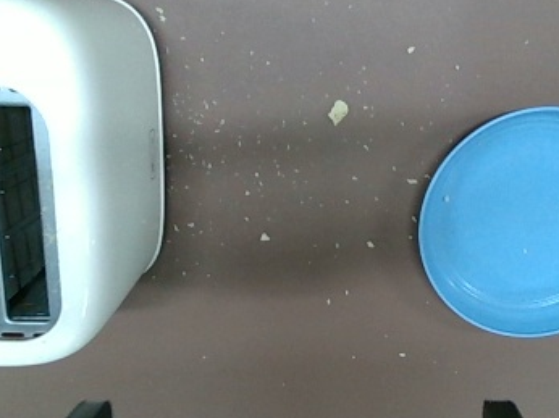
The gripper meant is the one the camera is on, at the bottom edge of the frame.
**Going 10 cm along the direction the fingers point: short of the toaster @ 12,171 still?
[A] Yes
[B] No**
[A]

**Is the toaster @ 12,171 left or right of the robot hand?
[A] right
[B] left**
[B]

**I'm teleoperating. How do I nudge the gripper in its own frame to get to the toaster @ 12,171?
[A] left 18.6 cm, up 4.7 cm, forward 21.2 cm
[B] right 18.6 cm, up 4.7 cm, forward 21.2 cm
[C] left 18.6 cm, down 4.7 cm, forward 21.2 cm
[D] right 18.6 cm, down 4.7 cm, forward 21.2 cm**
[A]

